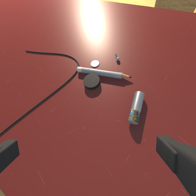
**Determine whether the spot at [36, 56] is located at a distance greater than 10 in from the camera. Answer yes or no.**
Yes.

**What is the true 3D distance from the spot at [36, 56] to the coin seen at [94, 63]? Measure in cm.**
I get 21.1 cm.

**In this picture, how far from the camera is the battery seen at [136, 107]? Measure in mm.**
I'd estimate 242 mm.

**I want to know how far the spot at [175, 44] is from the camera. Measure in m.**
It's 0.324 m away.

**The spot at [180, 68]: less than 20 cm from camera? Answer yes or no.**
No.

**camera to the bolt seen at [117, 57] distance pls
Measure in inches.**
Somewhere near 12.8 in.

